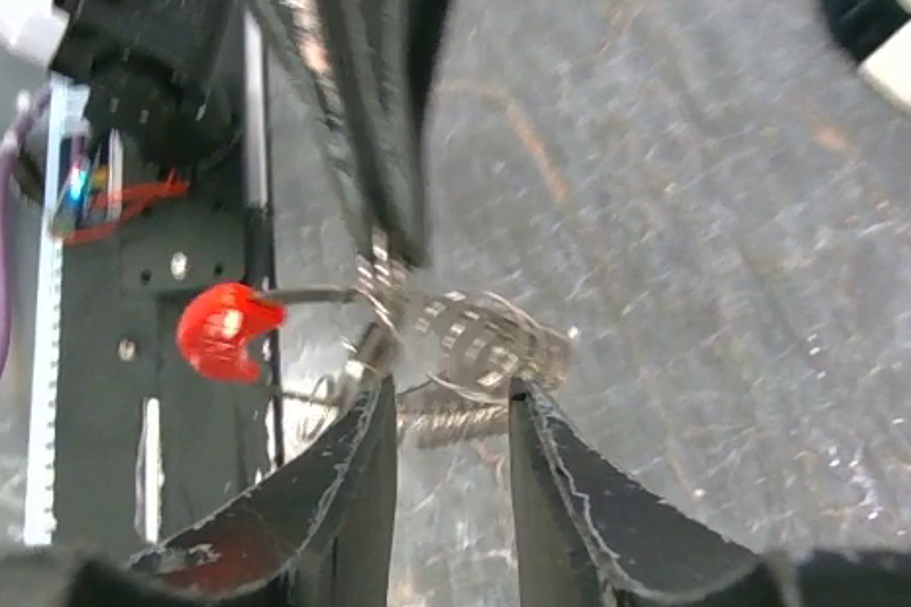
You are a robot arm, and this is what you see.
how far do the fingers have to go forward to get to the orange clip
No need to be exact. 37 mm
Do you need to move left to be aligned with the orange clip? yep
